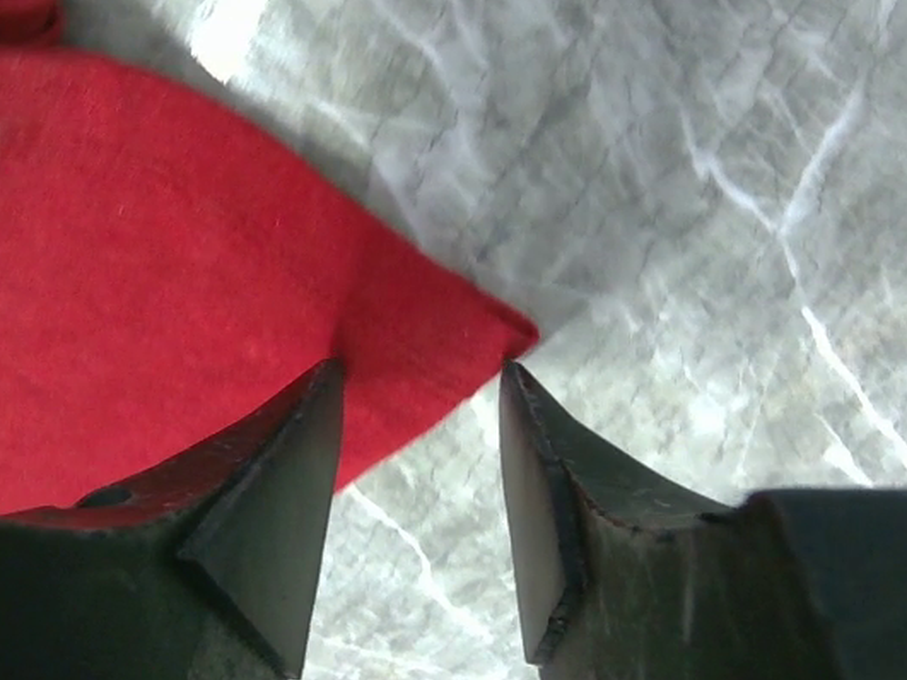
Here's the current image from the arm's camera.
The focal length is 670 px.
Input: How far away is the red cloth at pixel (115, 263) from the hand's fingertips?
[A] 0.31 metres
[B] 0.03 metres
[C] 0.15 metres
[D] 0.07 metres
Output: D
